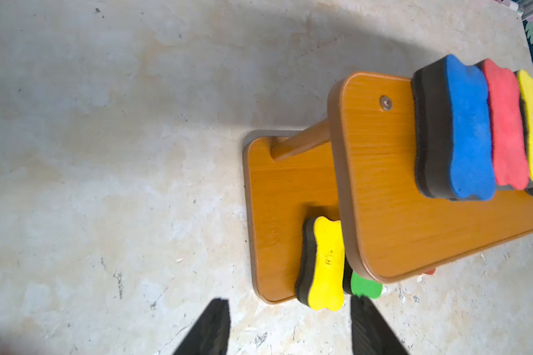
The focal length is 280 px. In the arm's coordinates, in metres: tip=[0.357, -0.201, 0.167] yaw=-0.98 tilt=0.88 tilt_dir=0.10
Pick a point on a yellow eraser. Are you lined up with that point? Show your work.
Yellow eraser: pixel (326, 264)
Spot straight below the gripper: (200, 268)
Gap right in the image ≈ 0.100 m
Gap up in the image ≈ 0.002 m
Image right, in the arm's axes = (cos(yaw), sin(yaw)) = (cos(-0.98), sin(-0.98)) = (0.557, -0.830)
Image up, in the arm's axes = (-sin(yaw), cos(yaw)) = (0.830, 0.557)
Move = gap right × image right + gap up × image up = 0.100 × (0.557, -0.830) + 0.002 × (0.830, 0.557) = (0.057, -0.082) m
Goal = tip + move = (0.357, -0.201) + (0.057, -0.082) = (0.414, -0.283) m
Length of the move = √(0.057² + (-0.082)²) = 0.100 m
Lined up (within 0.02 m)? 0.100 ≥ 0.02, so no
